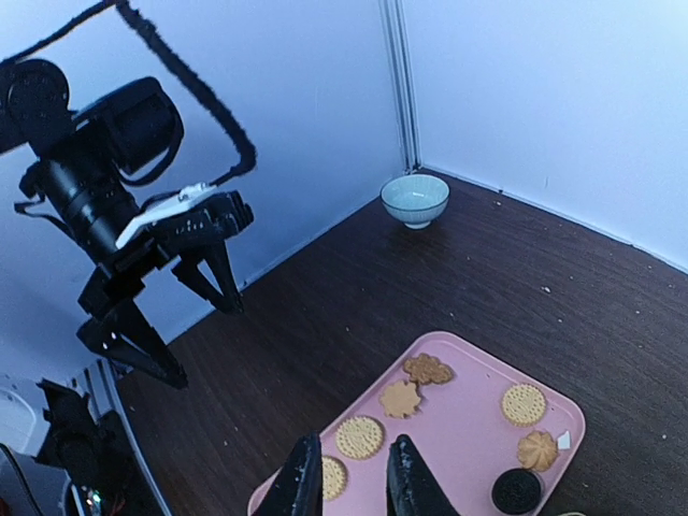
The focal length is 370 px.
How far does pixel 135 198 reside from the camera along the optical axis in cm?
44.0

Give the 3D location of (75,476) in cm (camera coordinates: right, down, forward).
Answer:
(-27.3, 22.1, 24.5)

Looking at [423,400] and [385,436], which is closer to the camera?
[385,436]

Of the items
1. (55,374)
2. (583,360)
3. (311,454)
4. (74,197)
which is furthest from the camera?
(55,374)

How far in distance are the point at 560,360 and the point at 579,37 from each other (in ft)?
1.466

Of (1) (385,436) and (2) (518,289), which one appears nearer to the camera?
(1) (385,436)

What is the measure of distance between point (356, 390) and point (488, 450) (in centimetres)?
16.1

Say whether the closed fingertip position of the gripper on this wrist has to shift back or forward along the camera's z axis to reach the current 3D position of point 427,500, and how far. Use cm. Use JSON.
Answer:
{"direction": "back", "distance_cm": 3.3}

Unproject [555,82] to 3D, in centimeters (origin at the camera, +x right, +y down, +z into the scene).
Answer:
(31.9, -26.9, 46.0)

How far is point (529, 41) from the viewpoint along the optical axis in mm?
452

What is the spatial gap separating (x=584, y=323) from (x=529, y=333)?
0.080 m

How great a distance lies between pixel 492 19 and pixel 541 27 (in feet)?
0.277

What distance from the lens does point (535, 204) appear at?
60.0cm

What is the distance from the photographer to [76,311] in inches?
17.16

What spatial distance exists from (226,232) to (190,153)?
0.335 m

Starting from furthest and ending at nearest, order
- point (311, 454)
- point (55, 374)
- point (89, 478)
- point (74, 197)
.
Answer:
point (55, 374), point (89, 478), point (74, 197), point (311, 454)

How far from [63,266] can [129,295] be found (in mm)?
289

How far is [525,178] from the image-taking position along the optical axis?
0.606 meters

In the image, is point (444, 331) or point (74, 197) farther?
point (444, 331)

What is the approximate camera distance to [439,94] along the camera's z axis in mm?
647

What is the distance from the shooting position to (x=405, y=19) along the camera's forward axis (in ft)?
1.949

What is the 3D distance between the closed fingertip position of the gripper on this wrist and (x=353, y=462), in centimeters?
27.9

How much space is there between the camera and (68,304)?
0.424 m

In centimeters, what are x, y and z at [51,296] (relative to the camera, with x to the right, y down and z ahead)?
(-42.8, 5.8, 40.0)

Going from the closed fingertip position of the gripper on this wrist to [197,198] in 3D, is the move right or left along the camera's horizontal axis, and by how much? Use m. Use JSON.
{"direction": "left", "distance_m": 0.094}

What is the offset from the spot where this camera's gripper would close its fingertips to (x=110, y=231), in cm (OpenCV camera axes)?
(-17.1, -7.2, 12.8)

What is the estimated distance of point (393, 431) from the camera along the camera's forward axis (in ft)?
1.131
